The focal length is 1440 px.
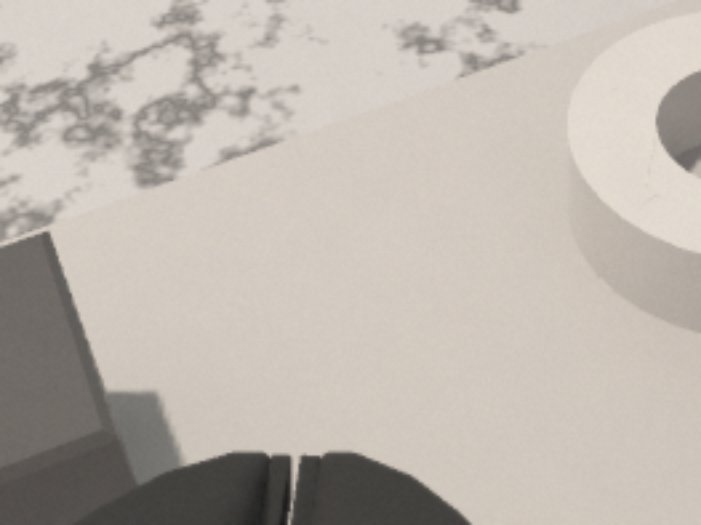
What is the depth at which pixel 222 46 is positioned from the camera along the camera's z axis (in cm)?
30.1

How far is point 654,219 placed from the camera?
0.227 meters

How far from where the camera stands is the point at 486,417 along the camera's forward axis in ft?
0.752

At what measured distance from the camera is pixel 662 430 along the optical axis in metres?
0.224

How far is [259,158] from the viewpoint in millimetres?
273
